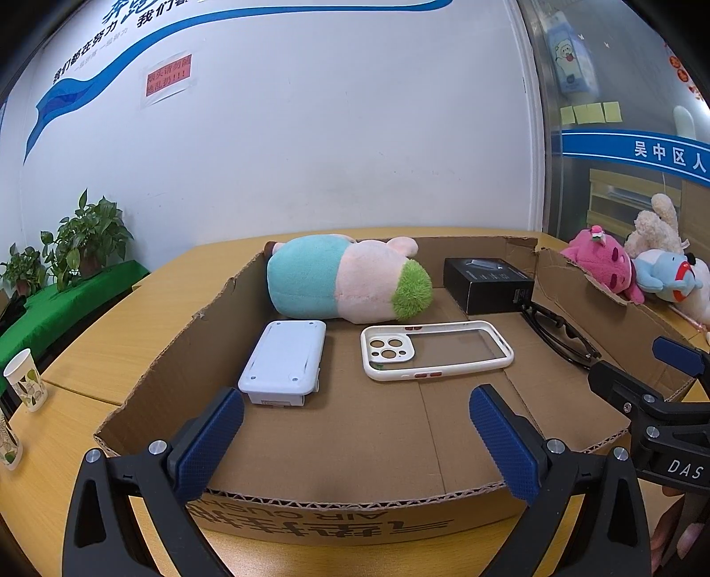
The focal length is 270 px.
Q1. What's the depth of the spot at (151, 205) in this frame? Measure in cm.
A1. Close to 82.6 centimeters.

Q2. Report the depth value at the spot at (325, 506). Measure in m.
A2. 0.094 meters or so.

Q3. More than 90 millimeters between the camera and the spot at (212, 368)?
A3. Yep

